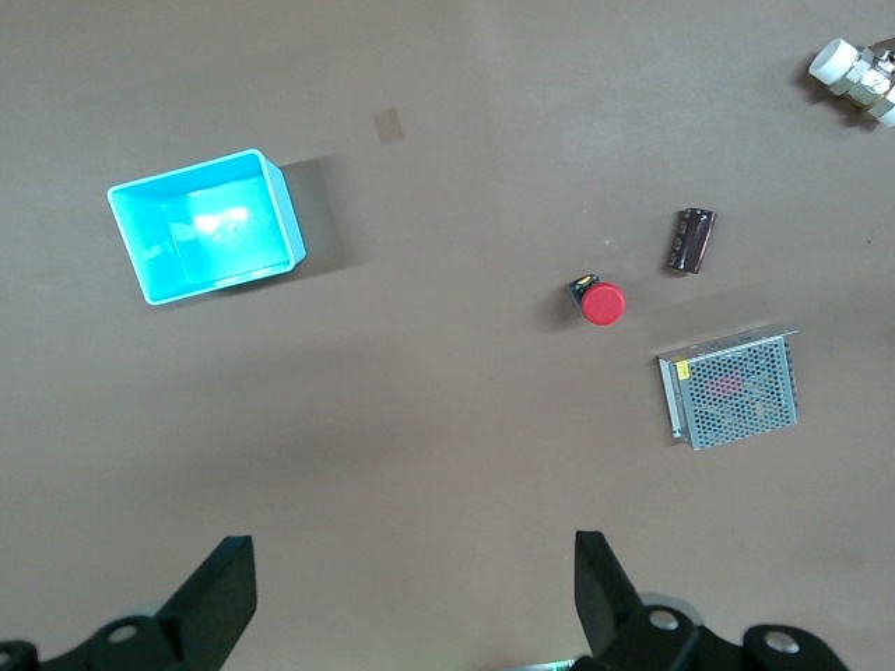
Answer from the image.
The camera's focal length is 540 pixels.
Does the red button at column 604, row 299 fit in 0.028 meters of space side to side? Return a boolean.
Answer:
False
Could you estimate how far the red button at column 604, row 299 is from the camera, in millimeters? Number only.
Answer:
488
